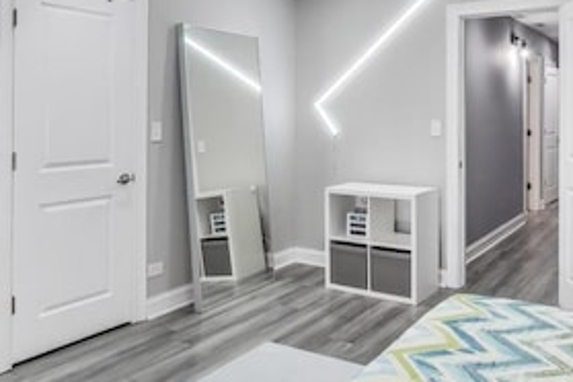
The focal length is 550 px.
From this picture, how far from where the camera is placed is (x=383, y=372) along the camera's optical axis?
162 cm

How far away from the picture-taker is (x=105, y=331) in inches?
144

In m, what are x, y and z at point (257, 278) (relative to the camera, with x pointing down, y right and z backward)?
(0.66, -0.19, -4.54)

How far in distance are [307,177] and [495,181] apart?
1.94 m

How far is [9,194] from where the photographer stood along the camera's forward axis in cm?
314

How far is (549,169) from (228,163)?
529cm

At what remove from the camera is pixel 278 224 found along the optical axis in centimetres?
486

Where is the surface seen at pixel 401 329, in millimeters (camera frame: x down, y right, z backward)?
(838, 737, -3470)

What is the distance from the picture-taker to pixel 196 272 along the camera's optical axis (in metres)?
3.92

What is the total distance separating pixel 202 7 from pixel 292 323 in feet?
7.54

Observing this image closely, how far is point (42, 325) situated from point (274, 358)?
1.29 meters

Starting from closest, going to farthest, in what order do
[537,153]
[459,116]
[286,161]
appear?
1. [459,116]
2. [286,161]
3. [537,153]

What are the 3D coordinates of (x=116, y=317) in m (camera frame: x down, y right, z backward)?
(0.74, -1.00, -3.70)

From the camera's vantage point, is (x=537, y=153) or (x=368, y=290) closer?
(x=368, y=290)

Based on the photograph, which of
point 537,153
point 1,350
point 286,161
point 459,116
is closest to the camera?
point 1,350

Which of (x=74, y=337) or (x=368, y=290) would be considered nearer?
(x=74, y=337)

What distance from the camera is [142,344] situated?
345cm

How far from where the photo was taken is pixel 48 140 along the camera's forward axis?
3261 millimetres

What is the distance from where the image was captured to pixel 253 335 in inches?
137

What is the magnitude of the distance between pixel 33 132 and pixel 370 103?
246 centimetres

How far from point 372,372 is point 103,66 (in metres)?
2.60

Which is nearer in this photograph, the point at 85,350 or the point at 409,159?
the point at 85,350

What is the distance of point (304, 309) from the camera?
153 inches
